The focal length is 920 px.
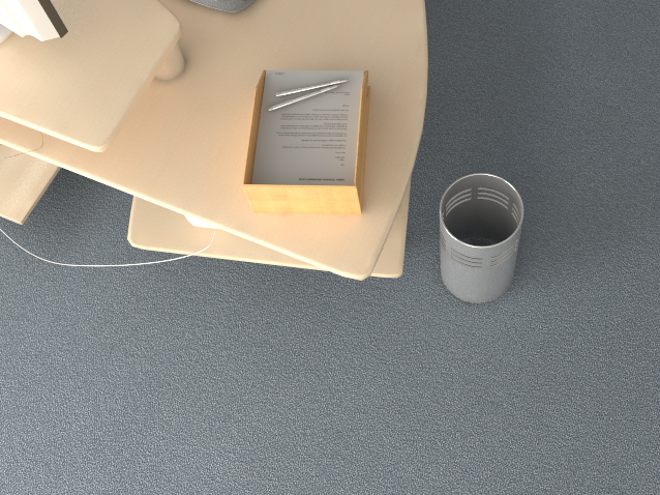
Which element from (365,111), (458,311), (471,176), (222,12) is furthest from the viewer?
(458,311)

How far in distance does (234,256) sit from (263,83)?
58 cm

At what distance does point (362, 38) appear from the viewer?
2.06 metres

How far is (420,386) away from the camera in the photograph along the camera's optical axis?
246cm

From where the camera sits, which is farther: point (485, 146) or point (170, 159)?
point (485, 146)

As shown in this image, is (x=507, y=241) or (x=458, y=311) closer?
(x=507, y=241)

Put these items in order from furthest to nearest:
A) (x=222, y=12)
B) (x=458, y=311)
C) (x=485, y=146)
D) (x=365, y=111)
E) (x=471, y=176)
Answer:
(x=485, y=146), (x=458, y=311), (x=471, y=176), (x=222, y=12), (x=365, y=111)

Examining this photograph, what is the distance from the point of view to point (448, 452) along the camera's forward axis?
2.38 meters

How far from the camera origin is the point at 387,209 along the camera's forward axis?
1874 millimetres

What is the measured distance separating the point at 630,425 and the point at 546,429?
22 cm

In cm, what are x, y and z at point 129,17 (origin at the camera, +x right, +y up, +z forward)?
(-42, 49, 196)

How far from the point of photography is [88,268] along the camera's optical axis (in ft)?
8.94

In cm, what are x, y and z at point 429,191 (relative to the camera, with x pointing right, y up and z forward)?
(30, 17, 271)

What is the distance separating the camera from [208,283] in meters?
2.66

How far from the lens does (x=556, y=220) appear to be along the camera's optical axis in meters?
2.62

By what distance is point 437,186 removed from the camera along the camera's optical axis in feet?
8.88

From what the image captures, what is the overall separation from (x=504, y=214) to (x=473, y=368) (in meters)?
0.42

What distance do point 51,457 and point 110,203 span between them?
764 millimetres

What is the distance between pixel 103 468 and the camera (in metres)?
2.47

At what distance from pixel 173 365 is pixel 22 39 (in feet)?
3.27

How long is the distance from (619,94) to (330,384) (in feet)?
4.10

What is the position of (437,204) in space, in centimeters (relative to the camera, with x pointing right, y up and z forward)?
(32, 13, 268)

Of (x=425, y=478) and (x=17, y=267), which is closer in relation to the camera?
(x=425, y=478)
